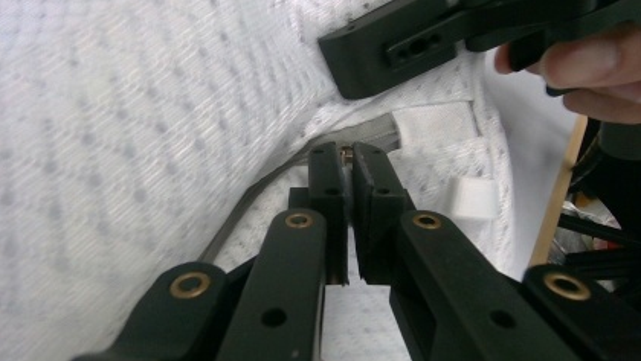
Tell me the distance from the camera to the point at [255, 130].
12.1 centimeters
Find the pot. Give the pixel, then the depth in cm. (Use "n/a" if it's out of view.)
n/a
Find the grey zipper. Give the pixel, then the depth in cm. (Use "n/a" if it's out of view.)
[241, 207], 10.9 centimeters
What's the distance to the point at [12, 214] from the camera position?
8.5 centimeters
